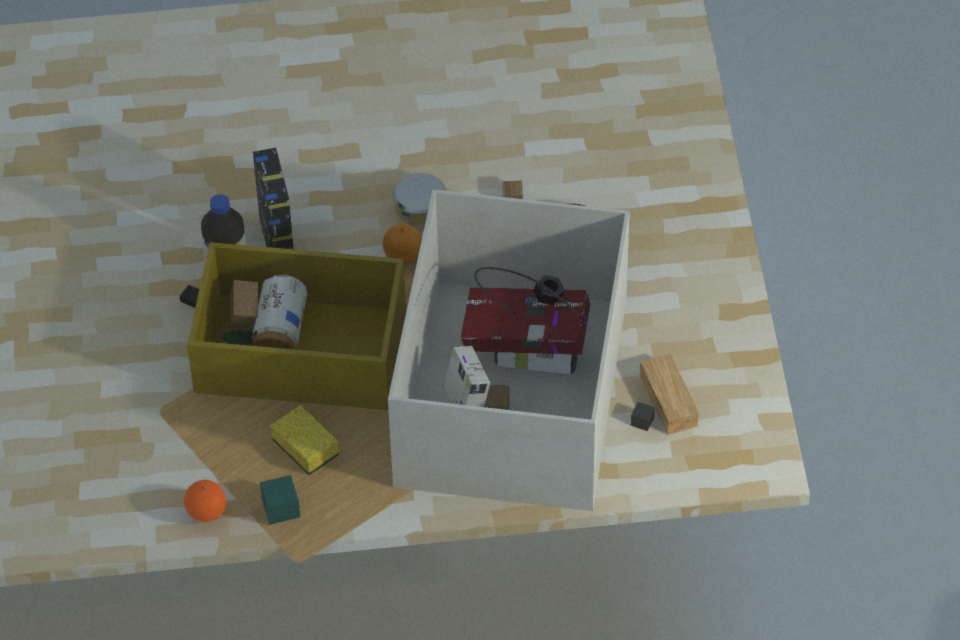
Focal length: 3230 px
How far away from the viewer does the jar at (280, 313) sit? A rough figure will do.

4.9 m

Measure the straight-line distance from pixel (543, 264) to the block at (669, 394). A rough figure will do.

0.3 m

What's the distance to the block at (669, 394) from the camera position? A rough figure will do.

4.9 m

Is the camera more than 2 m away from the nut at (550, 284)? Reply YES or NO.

YES

